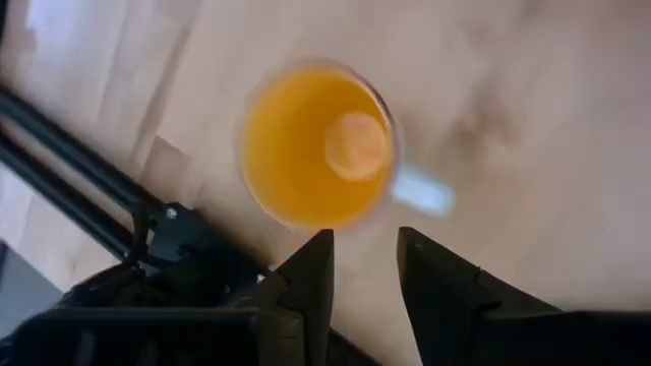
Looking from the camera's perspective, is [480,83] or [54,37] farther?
[54,37]

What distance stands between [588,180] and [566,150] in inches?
0.95

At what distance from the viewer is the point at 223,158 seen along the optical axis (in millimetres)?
294

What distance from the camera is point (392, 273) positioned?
26.4cm

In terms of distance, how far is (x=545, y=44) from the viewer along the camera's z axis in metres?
0.21

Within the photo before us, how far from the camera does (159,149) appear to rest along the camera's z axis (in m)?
0.31

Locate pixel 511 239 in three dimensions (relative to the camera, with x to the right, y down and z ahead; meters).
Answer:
(0.131, 0.038, 0.235)

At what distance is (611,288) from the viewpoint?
22.1 cm

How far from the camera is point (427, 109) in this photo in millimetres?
239

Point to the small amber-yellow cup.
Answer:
(317, 144)

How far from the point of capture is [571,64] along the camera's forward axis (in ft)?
0.69

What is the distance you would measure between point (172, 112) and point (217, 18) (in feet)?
0.30

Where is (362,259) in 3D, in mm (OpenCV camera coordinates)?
(28, 60, 270)

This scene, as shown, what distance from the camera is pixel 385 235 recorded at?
0.26m

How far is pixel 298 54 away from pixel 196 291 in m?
0.21

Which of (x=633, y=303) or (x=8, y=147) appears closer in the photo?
(x=633, y=303)

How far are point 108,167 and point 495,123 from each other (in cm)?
35.3

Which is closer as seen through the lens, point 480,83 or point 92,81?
point 480,83
